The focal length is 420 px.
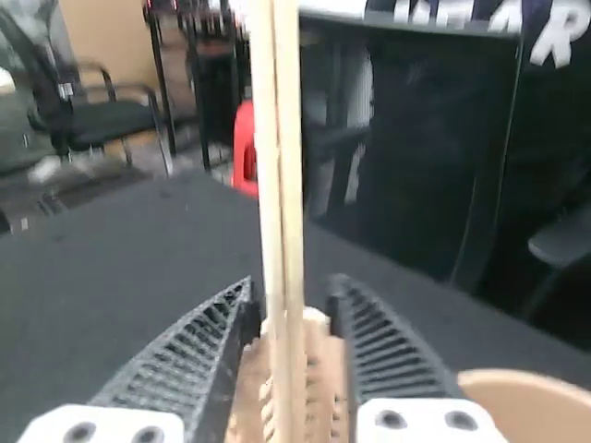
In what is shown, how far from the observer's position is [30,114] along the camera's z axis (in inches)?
50.11

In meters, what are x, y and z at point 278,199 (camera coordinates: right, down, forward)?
(-0.003, -0.004, 0.119)

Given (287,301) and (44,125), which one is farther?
(44,125)

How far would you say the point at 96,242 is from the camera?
439mm

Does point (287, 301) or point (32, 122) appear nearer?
point (287, 301)

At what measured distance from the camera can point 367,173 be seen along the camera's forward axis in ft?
2.086

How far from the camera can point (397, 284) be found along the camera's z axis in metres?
0.387

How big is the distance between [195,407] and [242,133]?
50.74 inches

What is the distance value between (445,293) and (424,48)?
273 millimetres

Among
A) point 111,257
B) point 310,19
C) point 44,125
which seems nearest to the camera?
point 111,257

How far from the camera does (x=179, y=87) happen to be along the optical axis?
69.34 inches

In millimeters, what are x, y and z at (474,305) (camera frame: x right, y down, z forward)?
(160, 78, 365)

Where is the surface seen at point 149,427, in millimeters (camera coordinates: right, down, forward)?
(-24, 36, 72)

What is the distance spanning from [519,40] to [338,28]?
0.219 metres

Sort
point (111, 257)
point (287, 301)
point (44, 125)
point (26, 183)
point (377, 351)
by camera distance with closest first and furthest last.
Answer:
1. point (377, 351)
2. point (287, 301)
3. point (111, 257)
4. point (44, 125)
5. point (26, 183)

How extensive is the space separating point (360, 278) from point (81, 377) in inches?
9.67

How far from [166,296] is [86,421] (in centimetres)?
32.2

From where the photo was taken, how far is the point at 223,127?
181.9 cm

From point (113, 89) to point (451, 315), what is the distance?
1353mm

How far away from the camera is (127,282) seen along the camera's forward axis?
1.299 feet

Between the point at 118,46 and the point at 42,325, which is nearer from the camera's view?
the point at 42,325

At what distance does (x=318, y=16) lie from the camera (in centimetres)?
53.9

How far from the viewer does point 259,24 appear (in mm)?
103
